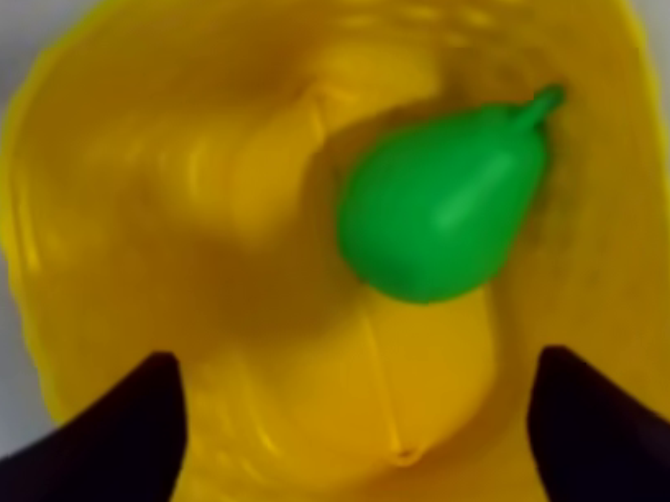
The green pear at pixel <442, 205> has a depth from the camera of 19.0 cm.
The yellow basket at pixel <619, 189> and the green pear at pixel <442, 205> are 5.4 cm apart.
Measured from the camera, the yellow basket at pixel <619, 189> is 17.4 cm away.
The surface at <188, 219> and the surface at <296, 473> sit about 11.9 cm from each other.
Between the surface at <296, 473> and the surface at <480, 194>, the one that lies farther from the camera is the surface at <296, 473>.
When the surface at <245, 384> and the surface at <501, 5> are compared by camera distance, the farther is the surface at <245, 384>.
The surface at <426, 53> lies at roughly 23.1 cm from the camera.
